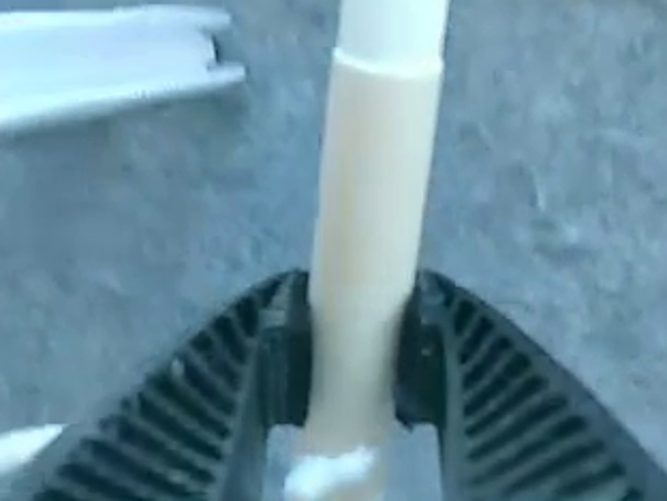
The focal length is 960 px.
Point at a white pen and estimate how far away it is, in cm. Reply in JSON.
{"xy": [381, 95], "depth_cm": 10.8}
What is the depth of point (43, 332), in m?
0.251
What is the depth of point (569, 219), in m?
0.222
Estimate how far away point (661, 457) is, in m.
0.196
